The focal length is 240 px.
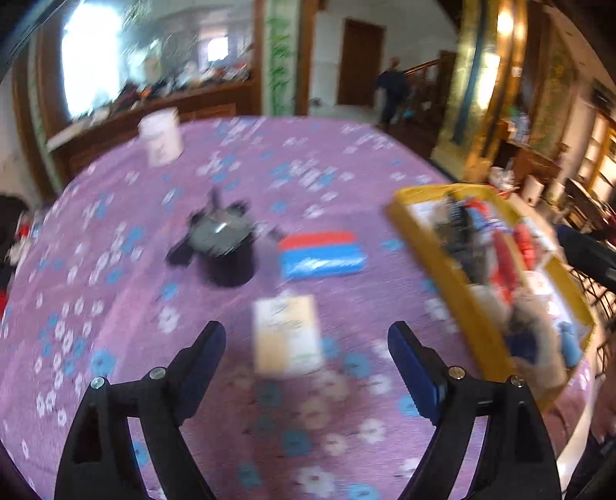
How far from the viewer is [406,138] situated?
96.79 inches

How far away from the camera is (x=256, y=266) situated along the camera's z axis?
9.27 inches

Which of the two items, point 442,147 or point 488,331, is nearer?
point 488,331

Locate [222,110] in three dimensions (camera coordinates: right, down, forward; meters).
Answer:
(-0.405, -0.713, 0.922)

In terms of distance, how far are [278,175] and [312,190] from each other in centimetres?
7.2

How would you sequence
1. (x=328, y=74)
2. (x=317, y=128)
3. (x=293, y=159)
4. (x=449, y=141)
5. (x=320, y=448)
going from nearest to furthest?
(x=320, y=448) → (x=293, y=159) → (x=317, y=128) → (x=449, y=141) → (x=328, y=74)

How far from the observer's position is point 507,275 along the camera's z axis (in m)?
0.191

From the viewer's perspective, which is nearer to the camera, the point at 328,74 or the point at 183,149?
the point at 183,149

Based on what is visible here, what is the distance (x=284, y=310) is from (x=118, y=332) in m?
0.165

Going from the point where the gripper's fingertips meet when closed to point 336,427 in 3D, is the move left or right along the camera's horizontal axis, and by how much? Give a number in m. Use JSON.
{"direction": "right", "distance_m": 0.022}

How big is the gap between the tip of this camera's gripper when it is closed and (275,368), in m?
0.068

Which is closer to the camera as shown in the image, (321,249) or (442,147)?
(321,249)

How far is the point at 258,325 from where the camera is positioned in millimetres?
194

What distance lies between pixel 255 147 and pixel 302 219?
0.271 meters

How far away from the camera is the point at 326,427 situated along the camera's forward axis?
0.456ft

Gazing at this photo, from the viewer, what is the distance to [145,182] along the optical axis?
0.358m

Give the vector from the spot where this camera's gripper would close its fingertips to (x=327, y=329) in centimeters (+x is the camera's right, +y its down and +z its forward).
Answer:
(1.8, 2.5, 6.5)

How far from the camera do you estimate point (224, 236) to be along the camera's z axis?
0.625 ft

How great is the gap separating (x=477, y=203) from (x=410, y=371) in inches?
12.85

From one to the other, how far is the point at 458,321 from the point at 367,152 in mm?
403

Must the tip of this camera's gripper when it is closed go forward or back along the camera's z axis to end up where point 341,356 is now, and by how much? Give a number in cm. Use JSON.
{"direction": "forward", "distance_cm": 4.8}

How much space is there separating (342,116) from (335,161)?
3.811 metres

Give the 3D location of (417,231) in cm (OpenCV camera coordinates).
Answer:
(12.8, -3.2, 25.3)

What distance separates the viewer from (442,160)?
1.824 m

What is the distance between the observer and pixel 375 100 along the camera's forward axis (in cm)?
414.3

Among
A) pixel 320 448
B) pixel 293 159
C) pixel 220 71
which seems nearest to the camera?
pixel 320 448

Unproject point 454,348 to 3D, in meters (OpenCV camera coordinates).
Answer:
(0.140, 0.085, 0.181)
